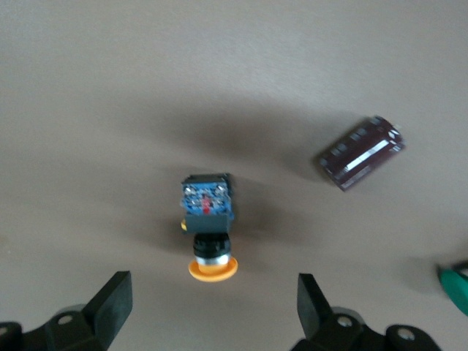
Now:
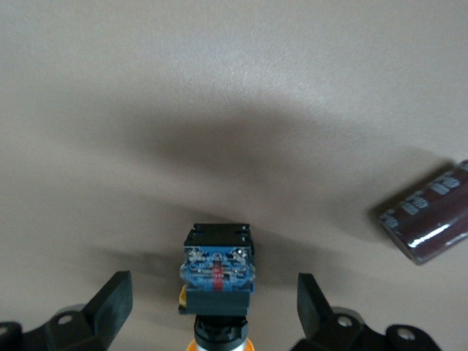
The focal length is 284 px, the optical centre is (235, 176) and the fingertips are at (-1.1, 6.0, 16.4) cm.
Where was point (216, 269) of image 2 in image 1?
[204, 199]
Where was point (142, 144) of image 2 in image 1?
[154, 127]
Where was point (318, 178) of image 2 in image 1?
[275, 138]
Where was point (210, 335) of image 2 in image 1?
[204, 247]
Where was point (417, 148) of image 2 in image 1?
[343, 110]
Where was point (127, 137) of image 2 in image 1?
[144, 122]
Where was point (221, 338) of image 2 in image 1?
[211, 249]
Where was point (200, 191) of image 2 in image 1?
[192, 151]
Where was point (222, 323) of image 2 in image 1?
[211, 238]
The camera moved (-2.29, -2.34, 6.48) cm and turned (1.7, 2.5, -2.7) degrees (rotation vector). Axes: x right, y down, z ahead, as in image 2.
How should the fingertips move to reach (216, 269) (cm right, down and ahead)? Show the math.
Match in image 1: (204, 199)
Lens distortion: small
Without the rotation = (204, 199) rotated by (-1.7, -2.5, 2.7) degrees = (190, 206)
Disparity in y = 206 - 269 = -63 px
Pixels from centre = 206 - 176 = 30 px
Depth = (focal length × move down - pixels from centre × move ahead) / disparity = (284 × (-2.34) - 30 × 6.48) / (-63) = (-664.56 - 194.4) / (-63) = -858.96 / (-63) = 13.6 cm
Right of the camera = (x - centre x) × depth / focal length = (216 - 235) × 13.6 / 284 = -0.9 cm
Down from the camera = (y - centre y) × depth / focal length = (269 - 176) × 13.6 / 284 = 4.5 cm
Offset = (right, down, depth) - fingertips = (-0.9, 4.5, 13.6) - (-1.1, 6.0, 16.4) = (0.2, -1.5, -2.8) cm
Would the fingertips close on that exact spot? no
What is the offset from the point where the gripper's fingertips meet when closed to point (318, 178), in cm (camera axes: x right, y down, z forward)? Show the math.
Match in image 1: (275, 138)
Lens distortion: small
Without the rotation = (275, 138) rotated by (-1.7, -2.5, 2.7) degrees = (264, 148)
Disparity in x = 264 - 318 = -54 px
Pixels from centre = 264 - 235 = 29 px
Depth = (focal length × move right - pixels from centre × move ahead) / disparity = (284 × (-2.29) - 29 × 6.48) / (-54) = (-650.36 - 187.92) / (-54) = -838.28 / (-54) = 15.5 cm
Right of the camera = (x - centre x) × depth / focal length = (318 - 235) × 15.5 / 284 = 4.5 cm
Down from the camera = (y - centre y) × depth / focal length = (178 - 176) × 15.5 / 284 = 0.1 cm
Offset = (right, down, depth) - fingertips = (4.5, 0.1, 15.5) - (-1.1, 6.0, 16.4) = (5.6, -5.9, -0.9) cm
Would the fingertips close on that exact spot? no
